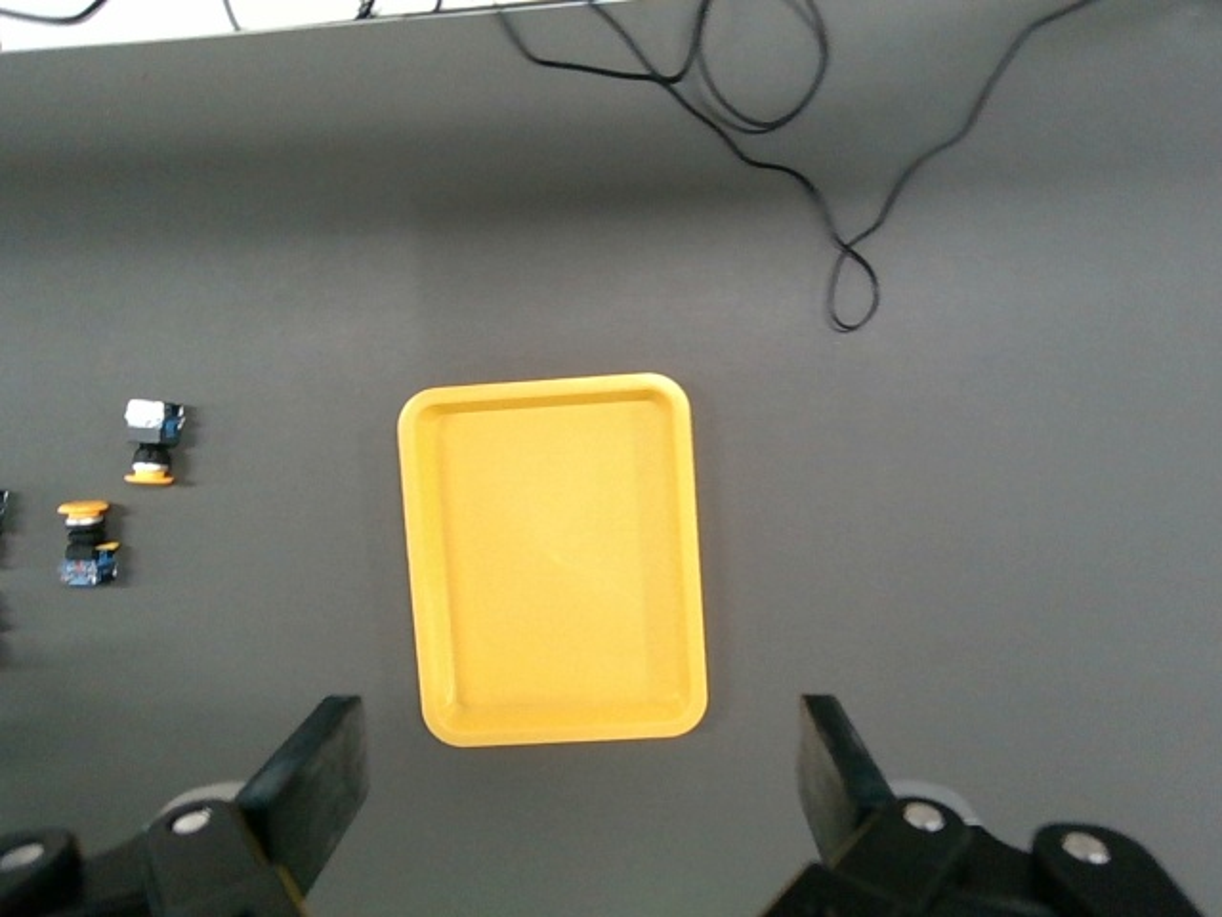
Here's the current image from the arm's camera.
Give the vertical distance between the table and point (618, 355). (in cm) 0.0
